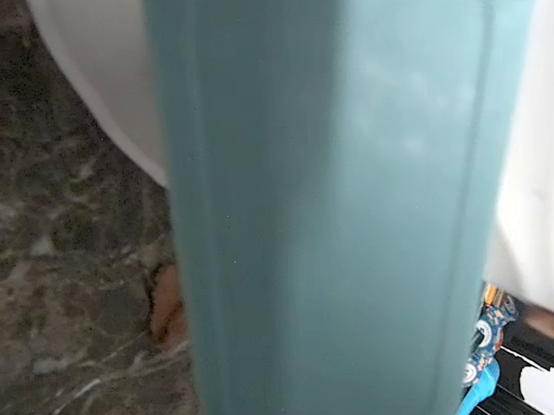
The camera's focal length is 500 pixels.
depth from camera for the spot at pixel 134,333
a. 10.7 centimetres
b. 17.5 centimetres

b. 17.5 centimetres

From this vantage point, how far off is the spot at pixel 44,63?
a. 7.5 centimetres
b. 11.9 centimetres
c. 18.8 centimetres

b. 11.9 centimetres

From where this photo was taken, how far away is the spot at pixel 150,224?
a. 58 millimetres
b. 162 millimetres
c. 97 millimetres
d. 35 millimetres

b. 162 millimetres

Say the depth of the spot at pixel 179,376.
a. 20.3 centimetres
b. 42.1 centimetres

a. 20.3 centimetres

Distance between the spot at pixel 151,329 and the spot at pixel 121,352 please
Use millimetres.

12 millimetres

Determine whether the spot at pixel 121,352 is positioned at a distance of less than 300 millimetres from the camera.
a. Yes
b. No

a. Yes

